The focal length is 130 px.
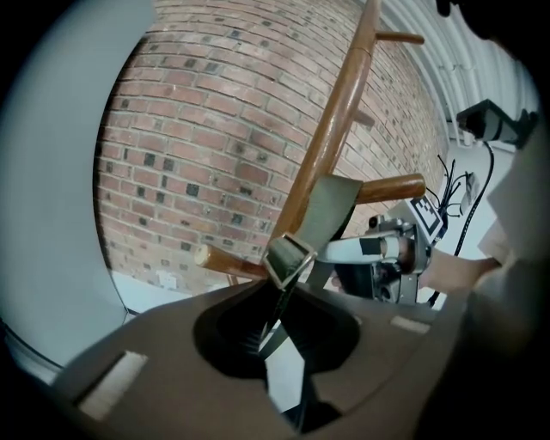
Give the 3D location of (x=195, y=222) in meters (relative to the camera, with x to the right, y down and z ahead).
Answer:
(-0.285, 0.012, 0.433)

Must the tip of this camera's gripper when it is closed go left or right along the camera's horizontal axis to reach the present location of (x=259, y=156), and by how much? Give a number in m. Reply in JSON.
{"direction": "left", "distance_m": 0.052}

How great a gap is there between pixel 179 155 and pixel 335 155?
0.45 metres

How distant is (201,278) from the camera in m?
0.54

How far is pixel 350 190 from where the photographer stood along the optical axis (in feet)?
0.34

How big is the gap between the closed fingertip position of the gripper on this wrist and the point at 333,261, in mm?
66

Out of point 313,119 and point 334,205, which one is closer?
point 334,205

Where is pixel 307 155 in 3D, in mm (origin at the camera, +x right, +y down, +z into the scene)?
(34, -63, 119)

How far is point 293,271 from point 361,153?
63.9cm

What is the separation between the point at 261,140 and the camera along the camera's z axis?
0.38 metres

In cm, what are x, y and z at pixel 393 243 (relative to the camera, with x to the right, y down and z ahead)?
(13.8, 2.9, 11.6)

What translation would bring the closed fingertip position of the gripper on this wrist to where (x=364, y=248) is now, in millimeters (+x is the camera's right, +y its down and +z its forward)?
(92, -20, 12)

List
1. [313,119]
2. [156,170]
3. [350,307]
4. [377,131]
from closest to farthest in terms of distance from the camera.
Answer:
1. [350,307]
2. [156,170]
3. [313,119]
4. [377,131]

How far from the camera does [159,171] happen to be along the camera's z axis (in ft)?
1.09

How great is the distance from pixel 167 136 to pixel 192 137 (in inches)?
3.42

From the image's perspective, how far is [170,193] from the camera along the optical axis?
1.216 ft

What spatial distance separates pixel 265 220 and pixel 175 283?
55.4cm

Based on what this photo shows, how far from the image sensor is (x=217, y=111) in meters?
0.31

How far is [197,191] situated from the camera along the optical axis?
0.39m

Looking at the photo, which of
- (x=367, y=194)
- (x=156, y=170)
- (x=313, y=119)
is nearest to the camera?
(x=367, y=194)

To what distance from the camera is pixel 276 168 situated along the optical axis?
0.43m

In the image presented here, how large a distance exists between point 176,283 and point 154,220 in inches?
13.46

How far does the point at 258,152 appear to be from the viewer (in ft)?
1.29

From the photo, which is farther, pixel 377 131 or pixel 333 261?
pixel 377 131

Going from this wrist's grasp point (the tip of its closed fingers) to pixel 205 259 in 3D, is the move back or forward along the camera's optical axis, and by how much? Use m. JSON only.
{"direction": "back", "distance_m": 0.032}

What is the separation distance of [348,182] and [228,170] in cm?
38.2
